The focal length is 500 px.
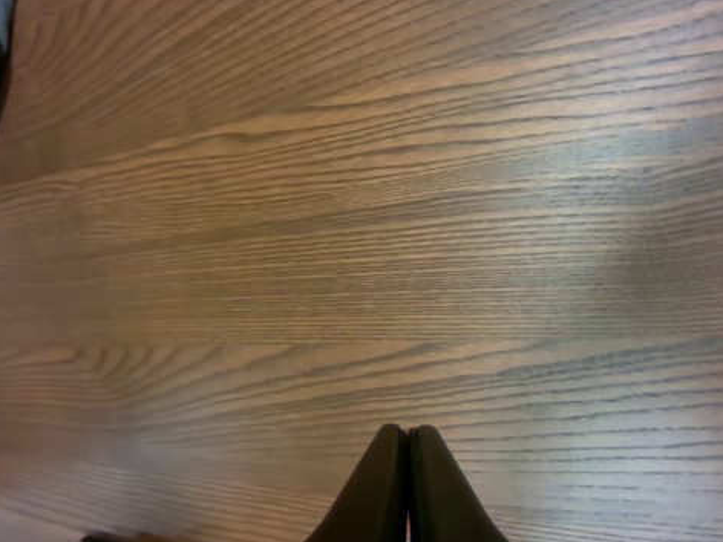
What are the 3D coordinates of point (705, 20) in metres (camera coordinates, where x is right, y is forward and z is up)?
(0.163, 0.219, 0.119)

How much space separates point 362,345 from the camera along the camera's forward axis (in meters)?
0.34

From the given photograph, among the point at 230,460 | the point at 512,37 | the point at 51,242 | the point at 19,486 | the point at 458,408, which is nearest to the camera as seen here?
the point at 512,37

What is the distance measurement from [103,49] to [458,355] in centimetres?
36.5

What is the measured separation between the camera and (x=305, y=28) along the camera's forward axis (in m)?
0.32

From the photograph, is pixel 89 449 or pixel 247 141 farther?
pixel 89 449

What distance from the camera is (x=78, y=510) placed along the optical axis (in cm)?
54.6

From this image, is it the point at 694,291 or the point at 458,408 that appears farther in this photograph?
the point at 458,408

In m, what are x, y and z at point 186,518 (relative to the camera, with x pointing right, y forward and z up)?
(-0.158, 0.464, -0.224)

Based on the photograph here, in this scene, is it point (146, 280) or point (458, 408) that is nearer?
point (458, 408)

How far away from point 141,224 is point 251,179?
0.401ft

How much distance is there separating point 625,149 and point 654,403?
0.14m

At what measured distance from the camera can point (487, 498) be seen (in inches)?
12.45

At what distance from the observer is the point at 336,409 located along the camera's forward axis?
36.2cm

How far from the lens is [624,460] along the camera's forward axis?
0.27 m

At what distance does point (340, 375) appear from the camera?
1.165ft

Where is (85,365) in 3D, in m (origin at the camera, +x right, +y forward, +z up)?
(-0.261, 0.495, -0.090)

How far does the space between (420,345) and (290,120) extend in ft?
0.57

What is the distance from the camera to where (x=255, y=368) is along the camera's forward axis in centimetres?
39.3

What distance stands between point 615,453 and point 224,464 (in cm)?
30.8

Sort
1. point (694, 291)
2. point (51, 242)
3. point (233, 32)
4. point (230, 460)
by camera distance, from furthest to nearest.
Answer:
point (51, 242)
point (230, 460)
point (233, 32)
point (694, 291)

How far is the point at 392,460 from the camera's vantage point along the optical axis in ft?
0.25

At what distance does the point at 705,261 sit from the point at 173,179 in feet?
1.19
